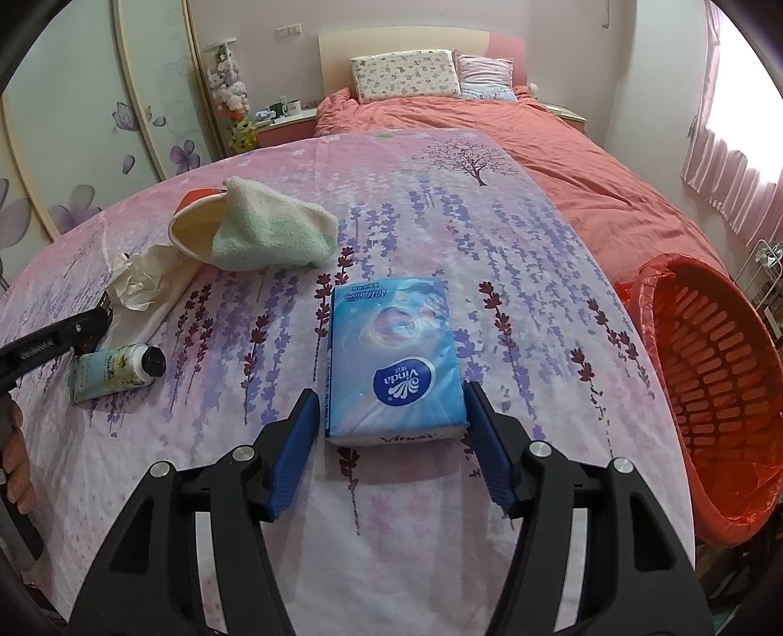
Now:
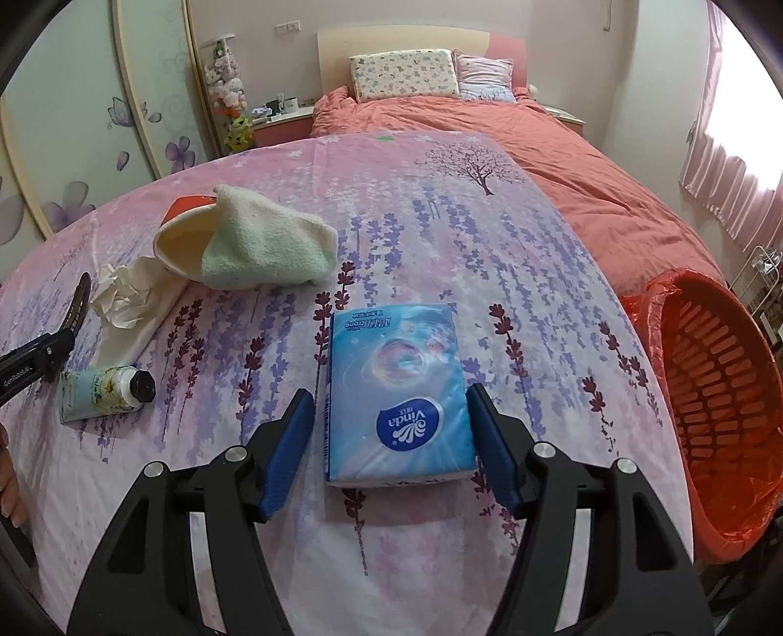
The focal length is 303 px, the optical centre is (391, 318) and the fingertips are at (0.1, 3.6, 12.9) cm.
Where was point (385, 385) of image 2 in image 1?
[381, 347]
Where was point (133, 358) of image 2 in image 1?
[145, 339]
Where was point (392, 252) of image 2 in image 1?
[388, 237]
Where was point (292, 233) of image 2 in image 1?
[295, 218]
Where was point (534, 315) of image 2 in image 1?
[522, 291]
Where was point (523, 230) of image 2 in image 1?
[514, 217]
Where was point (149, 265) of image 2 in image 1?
[161, 253]
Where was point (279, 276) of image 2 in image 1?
[283, 257]
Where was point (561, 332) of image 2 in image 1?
[549, 307]
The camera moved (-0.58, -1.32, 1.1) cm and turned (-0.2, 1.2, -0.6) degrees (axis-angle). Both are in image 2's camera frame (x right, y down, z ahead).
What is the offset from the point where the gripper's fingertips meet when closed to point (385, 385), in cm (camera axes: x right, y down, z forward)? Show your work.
In image 1: (381, 347)
Lens distortion: small
Corrected for the turn = (381, 347) rotated by (0.2, -1.2, 0.6) degrees = (374, 346)
Parallax in y = 346 - 385 = -39 px
Pixels from centre = 346 - 318 = 28 px
Depth = (focal length * move down - pixels from centre * move ahead) / parallax = (303 * (-1.32) - 28 * 1.1) / (-39) = (-399.96 - 30.8) / (-39) = -430.76 / (-39) = 11.0 cm
Right of the camera = (x - centre x) * depth / focal length = (385 - 391) * 11.0 / 303 = -0.2 cm
Down from the camera = (y - centre y) * depth / focal length = (385 - 318) * 11.0 / 303 = 2.4 cm
From the fingertips = (right, down, depth) - fingertips = (-0.2, 2.4, 11.0) - (0.1, 3.6, 12.9) = (-0.3, -1.2, -1.9) cm
Between the fingers? maybe
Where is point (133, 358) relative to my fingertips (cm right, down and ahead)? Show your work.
In image 1: (145, 339)
Lens distortion: too large to triangulate
Estimated depth ~ 13.4 cm
Right of the camera ~ -15.7 cm
Down from the camera ~ 2.4 cm
From the fingertips = (right, down, depth) - fingertips = (-15.7, 2.4, 13.4) - (0.1, 3.6, 12.9) = (-15.8, -1.2, 0.5) cm
Between the fingers? no
